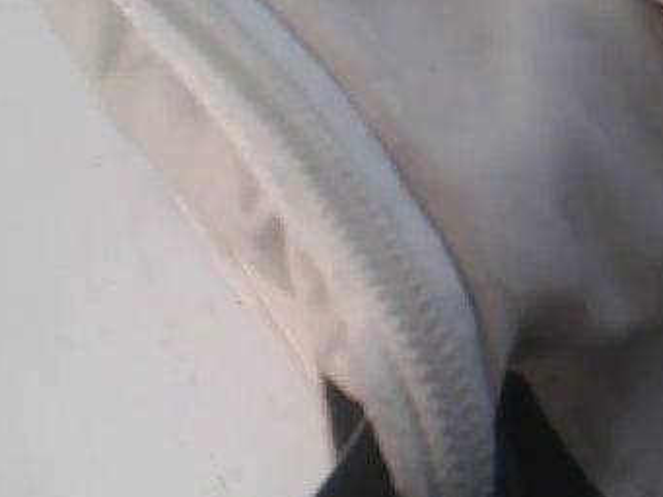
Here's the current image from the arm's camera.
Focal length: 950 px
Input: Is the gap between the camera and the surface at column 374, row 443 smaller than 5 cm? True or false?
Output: false
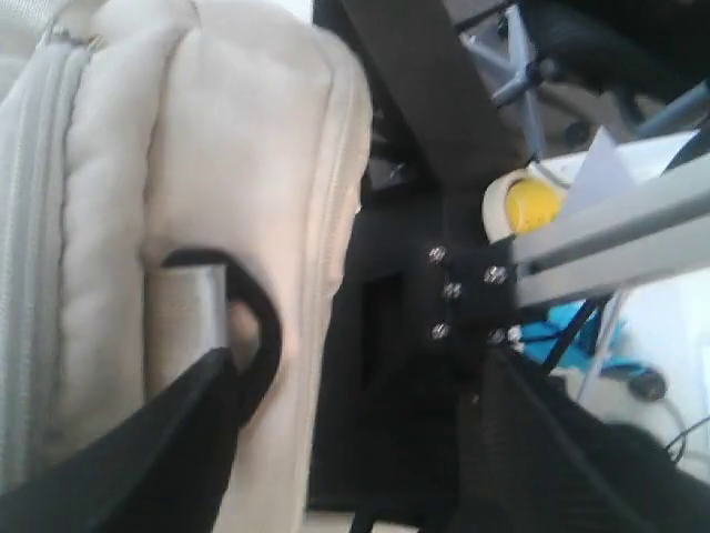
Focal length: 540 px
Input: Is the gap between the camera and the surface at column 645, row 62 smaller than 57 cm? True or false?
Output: false
